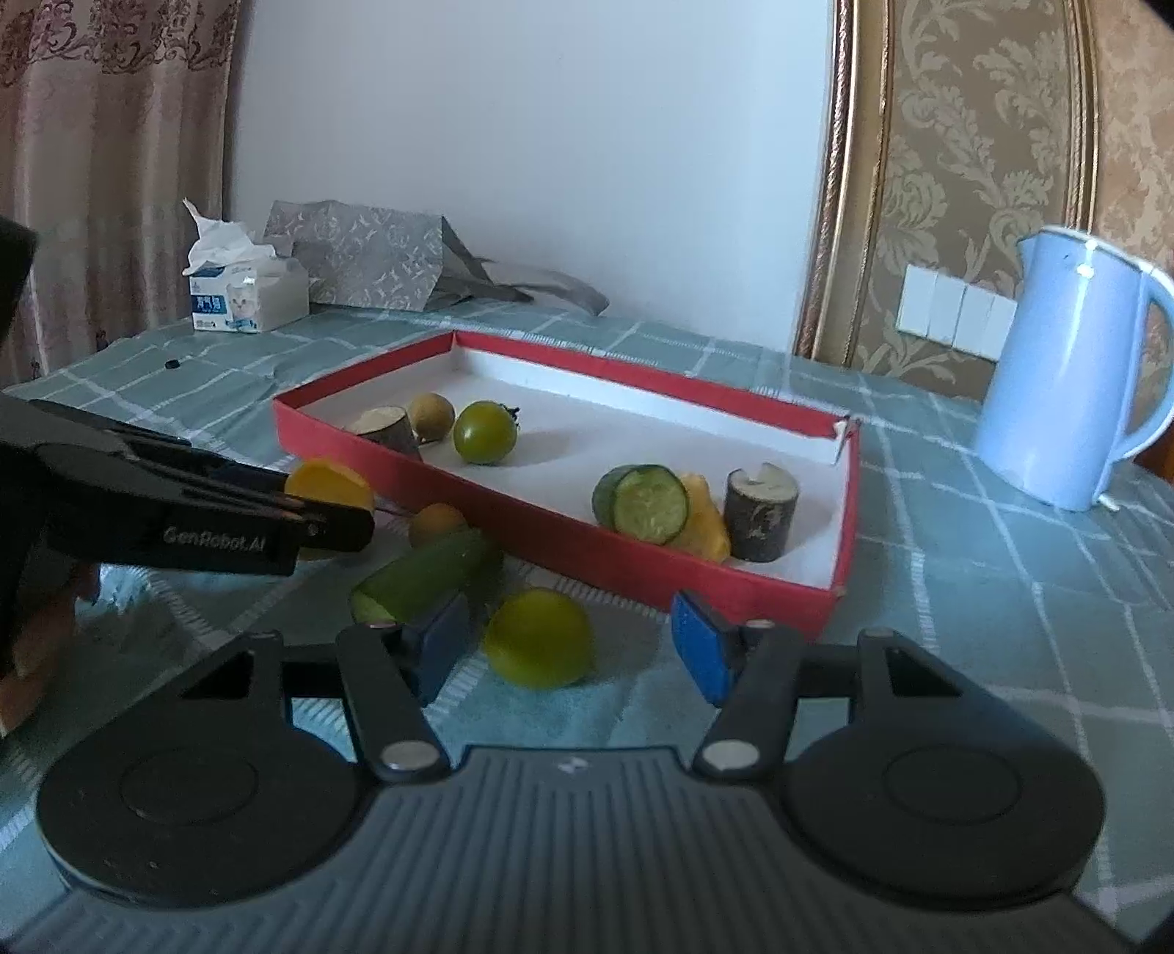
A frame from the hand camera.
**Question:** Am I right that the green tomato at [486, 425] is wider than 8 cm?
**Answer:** No.

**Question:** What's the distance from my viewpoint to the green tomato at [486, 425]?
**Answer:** 29.7 cm.

